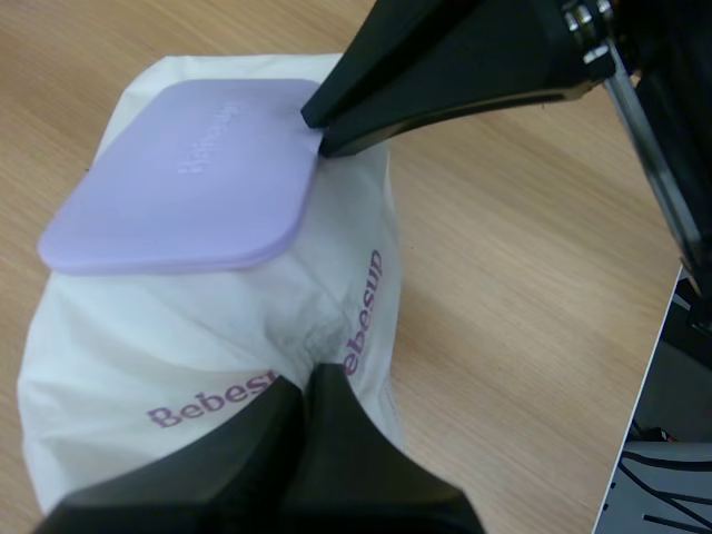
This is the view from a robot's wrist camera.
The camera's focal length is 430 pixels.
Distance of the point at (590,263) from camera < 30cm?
Yes
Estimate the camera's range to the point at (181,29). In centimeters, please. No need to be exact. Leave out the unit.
27
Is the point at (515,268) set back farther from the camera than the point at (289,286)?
Yes
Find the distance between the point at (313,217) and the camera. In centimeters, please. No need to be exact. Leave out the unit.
13
